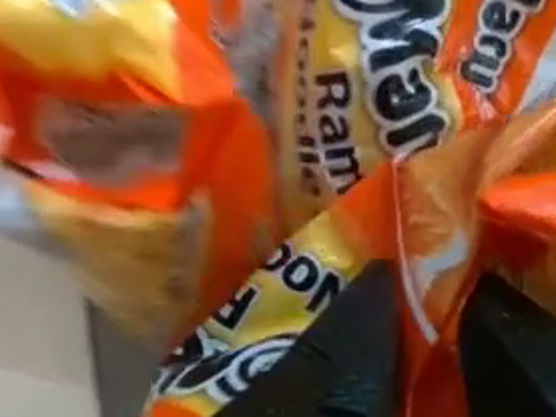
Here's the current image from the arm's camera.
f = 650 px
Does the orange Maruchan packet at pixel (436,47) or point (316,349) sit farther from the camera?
orange Maruchan packet at pixel (436,47)

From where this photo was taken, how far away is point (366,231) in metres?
0.101

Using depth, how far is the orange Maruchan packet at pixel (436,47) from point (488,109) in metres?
0.014

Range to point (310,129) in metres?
0.115

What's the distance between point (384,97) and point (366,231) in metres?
0.024

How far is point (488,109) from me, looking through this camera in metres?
0.104

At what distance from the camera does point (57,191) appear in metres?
0.116

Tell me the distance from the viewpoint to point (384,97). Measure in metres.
0.108

